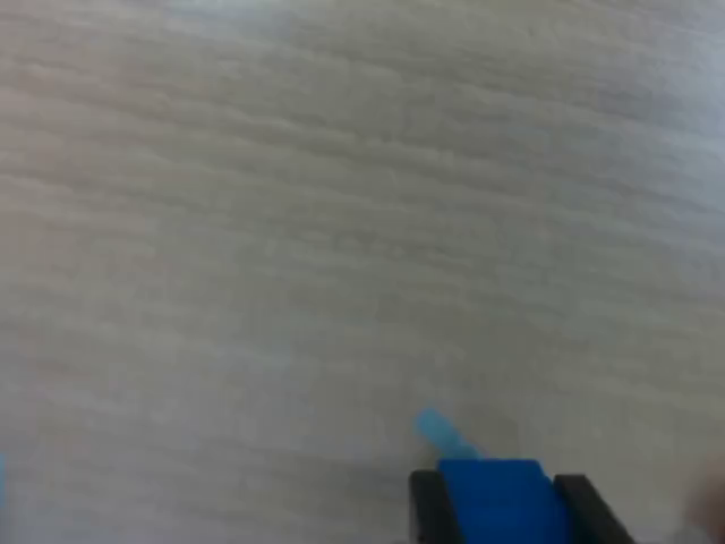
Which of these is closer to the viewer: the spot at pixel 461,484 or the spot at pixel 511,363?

The spot at pixel 461,484.

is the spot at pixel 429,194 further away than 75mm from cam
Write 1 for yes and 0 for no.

1

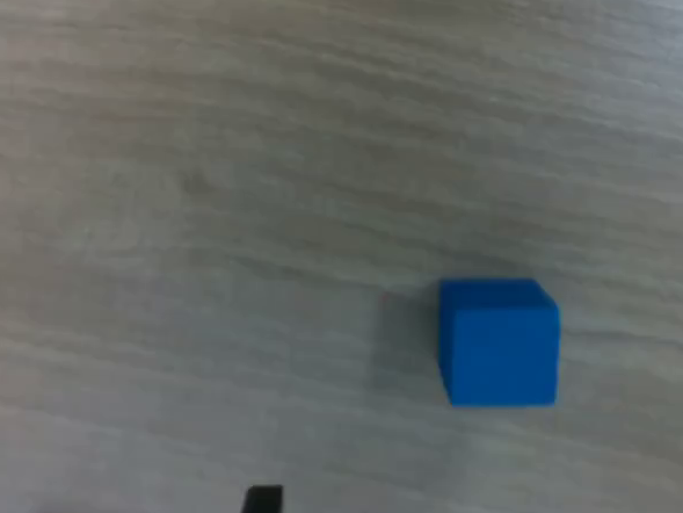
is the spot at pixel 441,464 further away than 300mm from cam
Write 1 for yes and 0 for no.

0

